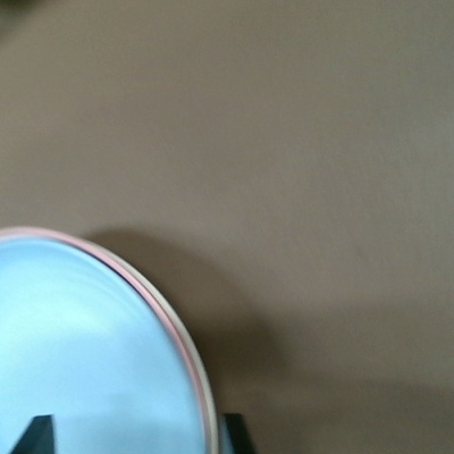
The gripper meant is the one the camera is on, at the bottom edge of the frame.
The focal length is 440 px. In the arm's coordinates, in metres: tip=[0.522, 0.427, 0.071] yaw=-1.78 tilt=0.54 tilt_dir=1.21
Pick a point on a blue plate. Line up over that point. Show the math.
Blue plate: at (35, 322)
Going straight down, the gripper lands at: (190, 400)
Error right in the picture ≈ -0.091 m
Error up in the picture ≈ 0.031 m
Picture right, in the arm's axes = (cos(yaw), sin(yaw)) = (cos(-1.78), sin(-1.78)) = (-0.208, -0.978)
Picture up, in the arm's axes = (-sin(yaw), cos(yaw)) = (0.978, -0.208)
Move = error right · picture right + error up · picture up = -0.091 · (-0.208, -0.978) + 0.031 · (0.978, -0.208) = (0.049, 0.083) m
Goal = tip + move = (0.522, 0.427) + (0.049, 0.083) = (0.571, 0.510) m
Distance to move = √(0.049² + 0.083²) = 0.096 m
Lined up before moving (within 0.02 m)? 0.096 ≥ 0.02, so no
